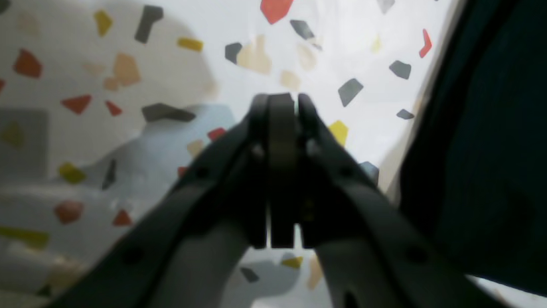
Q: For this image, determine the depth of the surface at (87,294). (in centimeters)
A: 6.0 cm
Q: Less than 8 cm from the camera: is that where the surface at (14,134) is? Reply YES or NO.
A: NO
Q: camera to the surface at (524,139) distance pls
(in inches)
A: 6.8 in
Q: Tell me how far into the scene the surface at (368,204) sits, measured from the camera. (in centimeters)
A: 7.7 cm
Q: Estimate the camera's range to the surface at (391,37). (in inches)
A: 6.0 in
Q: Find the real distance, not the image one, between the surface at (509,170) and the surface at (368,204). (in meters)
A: 0.137 m
